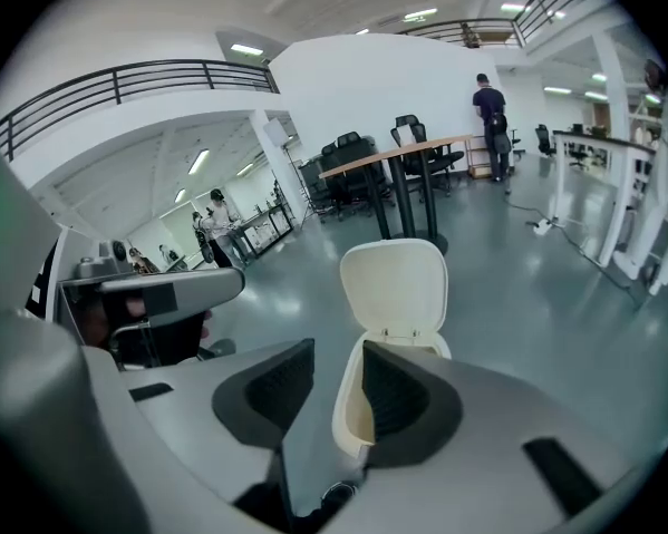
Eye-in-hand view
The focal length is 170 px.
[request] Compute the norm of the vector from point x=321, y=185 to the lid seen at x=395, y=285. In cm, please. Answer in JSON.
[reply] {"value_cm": 268.3}
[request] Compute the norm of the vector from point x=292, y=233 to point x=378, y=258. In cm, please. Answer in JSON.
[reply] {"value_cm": 272.5}
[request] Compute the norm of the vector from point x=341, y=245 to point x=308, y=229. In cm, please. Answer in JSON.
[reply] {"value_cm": 112.8}
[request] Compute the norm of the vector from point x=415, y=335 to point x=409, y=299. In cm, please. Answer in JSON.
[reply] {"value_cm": 9.6}
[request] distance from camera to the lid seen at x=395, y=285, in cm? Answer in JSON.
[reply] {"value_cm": 29.0}
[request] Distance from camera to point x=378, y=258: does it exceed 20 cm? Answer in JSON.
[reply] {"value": true}
